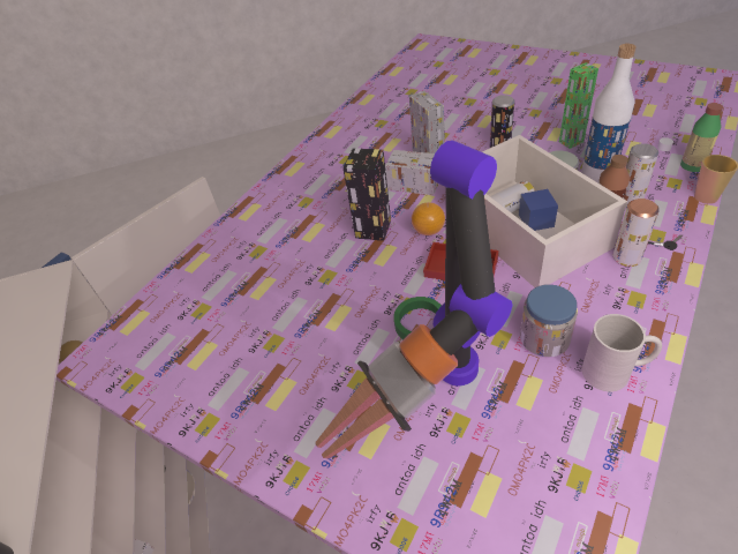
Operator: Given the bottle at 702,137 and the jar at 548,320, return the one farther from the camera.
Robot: The bottle
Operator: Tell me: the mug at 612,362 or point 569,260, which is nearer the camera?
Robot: The mug at 612,362
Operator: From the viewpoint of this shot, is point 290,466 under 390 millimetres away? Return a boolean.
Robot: False
